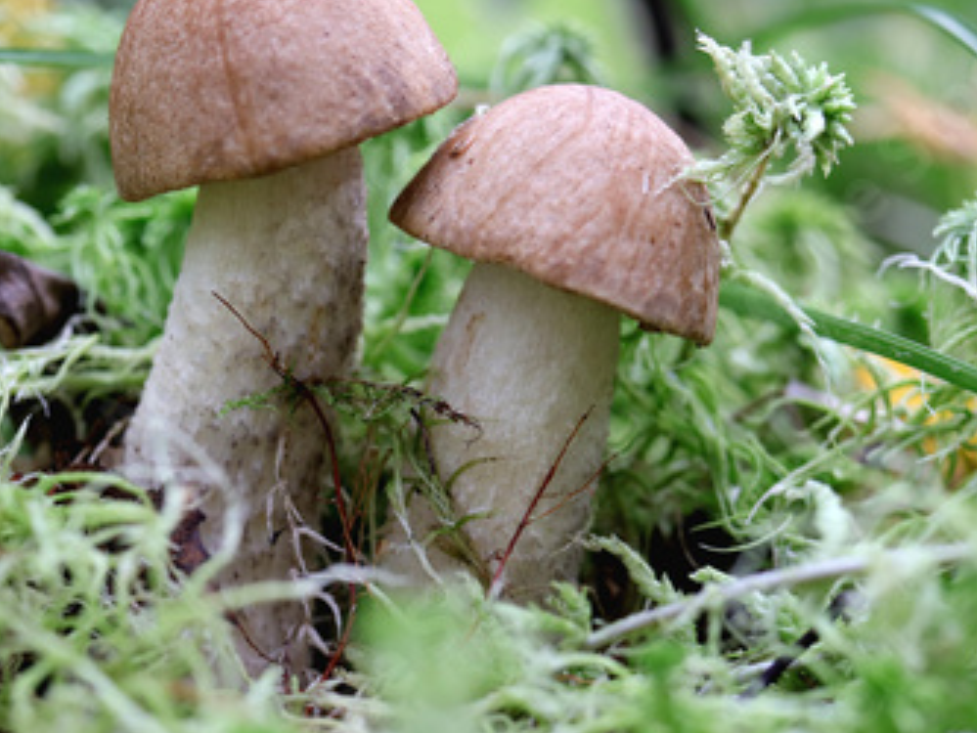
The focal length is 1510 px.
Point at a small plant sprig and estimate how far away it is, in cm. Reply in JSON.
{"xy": [773, 124], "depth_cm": 16.0}
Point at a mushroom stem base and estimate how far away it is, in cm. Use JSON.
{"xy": [227, 365], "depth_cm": 17.4}
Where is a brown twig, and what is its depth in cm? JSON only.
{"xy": [335, 470], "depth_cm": 16.7}
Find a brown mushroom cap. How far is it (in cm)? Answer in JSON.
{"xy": [265, 60], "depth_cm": 15.2}
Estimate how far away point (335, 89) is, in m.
0.152
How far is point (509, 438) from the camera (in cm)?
17.3
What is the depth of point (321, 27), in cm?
15.4
